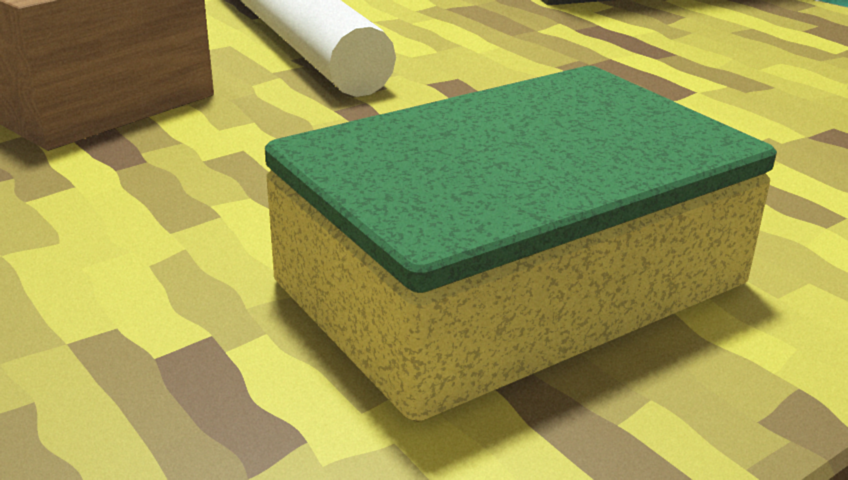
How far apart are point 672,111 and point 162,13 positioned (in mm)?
167

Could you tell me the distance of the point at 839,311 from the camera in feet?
0.738

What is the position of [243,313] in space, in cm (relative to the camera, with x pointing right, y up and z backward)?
(-4.2, -1.7, -22.0)

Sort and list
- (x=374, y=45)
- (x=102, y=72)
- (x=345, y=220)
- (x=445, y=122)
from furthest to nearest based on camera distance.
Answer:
1. (x=374, y=45)
2. (x=102, y=72)
3. (x=445, y=122)
4. (x=345, y=220)

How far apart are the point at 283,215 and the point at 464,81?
153mm

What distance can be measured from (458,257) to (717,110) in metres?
0.190

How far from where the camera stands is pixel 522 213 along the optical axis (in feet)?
0.612

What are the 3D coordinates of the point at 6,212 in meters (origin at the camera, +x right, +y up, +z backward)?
(-0.113, 0.007, -0.259)

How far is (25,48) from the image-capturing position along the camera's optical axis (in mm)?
276

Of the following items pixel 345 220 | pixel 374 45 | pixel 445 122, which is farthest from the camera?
pixel 374 45

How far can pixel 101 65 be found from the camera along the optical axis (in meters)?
0.296

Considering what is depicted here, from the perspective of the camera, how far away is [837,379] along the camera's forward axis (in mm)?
203

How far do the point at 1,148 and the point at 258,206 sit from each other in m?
0.091

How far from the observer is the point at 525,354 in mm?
195

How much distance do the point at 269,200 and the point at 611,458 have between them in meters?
0.094

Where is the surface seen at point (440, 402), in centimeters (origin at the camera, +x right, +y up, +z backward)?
(0.3, -3.2, -18.7)

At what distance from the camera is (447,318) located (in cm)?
17.8

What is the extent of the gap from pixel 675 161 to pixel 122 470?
12.9 cm

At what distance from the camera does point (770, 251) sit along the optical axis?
0.248 metres

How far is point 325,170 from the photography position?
0.660ft

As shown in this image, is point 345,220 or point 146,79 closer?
point 345,220

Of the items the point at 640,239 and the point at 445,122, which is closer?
the point at 640,239

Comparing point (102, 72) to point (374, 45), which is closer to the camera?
point (102, 72)
